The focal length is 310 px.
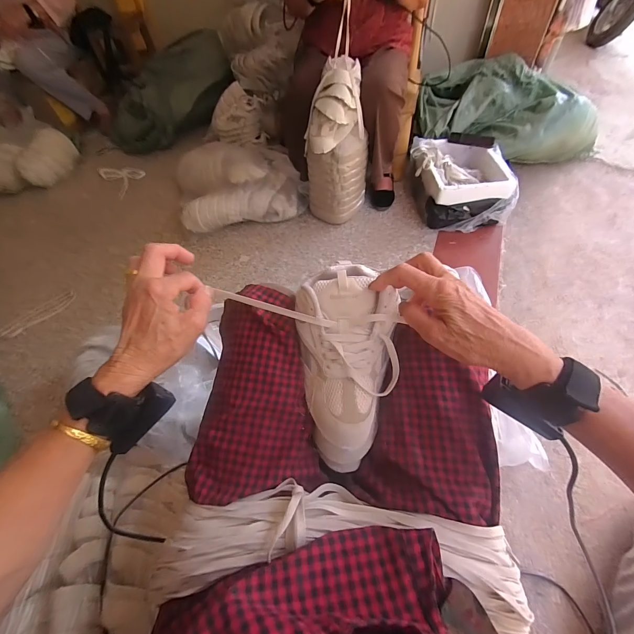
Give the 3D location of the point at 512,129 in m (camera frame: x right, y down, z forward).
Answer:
(0.744, -0.714, 1.189)

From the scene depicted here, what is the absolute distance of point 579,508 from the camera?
2.215 feet

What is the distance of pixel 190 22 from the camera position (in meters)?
2.059

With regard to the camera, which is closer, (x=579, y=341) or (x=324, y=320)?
(x=324, y=320)

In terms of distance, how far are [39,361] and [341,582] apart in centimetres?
108.4

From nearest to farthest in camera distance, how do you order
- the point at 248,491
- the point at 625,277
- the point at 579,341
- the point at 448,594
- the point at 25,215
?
the point at 448,594
the point at 248,491
the point at 579,341
the point at 625,277
the point at 25,215

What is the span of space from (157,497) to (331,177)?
98.5 cm

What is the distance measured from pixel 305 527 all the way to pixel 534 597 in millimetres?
613

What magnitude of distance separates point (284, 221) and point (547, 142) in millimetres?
1031

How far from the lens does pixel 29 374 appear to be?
90.0 centimetres

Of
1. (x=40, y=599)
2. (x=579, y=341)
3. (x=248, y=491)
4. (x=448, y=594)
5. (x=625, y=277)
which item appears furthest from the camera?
(x=625, y=277)

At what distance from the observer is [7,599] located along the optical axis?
0.228 meters

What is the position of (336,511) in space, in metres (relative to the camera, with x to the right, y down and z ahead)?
(0.019, 0.196, 0.316)

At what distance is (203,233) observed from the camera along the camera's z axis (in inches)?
45.62

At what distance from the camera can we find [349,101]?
0.887 metres

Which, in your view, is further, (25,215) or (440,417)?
(25,215)

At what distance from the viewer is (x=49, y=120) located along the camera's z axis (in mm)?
1648

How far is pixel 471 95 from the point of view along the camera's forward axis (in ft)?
4.007

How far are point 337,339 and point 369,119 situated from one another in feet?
2.898

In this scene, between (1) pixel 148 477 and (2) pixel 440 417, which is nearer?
(2) pixel 440 417

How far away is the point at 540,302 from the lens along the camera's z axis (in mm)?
999

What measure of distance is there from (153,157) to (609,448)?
192.7 centimetres

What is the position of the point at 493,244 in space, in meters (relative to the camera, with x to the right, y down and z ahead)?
(0.616, -0.254, 1.094)
